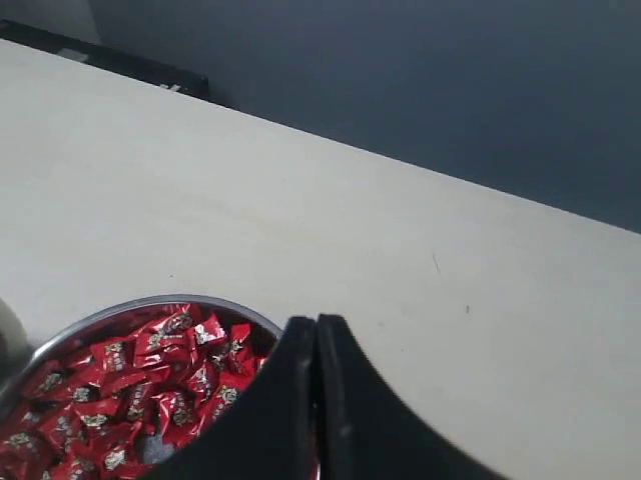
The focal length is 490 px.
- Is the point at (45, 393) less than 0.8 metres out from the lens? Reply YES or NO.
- YES
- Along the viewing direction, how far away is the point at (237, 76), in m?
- 0.929 metres
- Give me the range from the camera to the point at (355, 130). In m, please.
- 0.901 metres
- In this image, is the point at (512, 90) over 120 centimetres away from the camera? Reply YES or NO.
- NO
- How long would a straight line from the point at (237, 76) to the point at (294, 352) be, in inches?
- 35.3 inches
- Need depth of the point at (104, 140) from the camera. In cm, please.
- 59.8 centimetres
